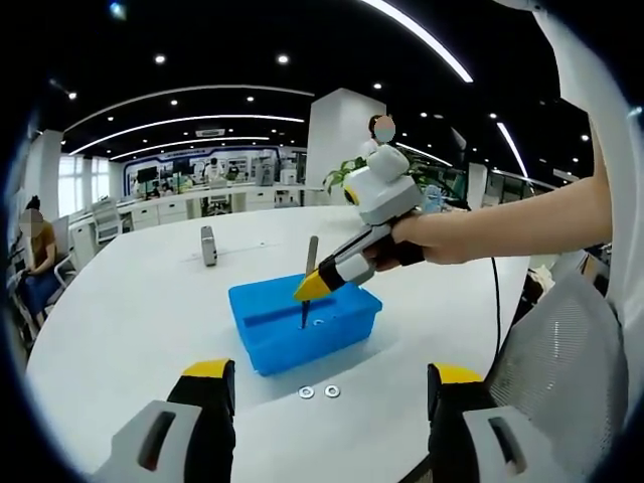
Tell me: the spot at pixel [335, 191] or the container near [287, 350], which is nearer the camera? The container near [287, 350] is in front.
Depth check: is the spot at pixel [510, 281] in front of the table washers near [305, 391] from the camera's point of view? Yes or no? no
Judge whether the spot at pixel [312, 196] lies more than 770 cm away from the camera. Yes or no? no
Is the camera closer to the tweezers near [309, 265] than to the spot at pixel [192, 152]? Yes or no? yes
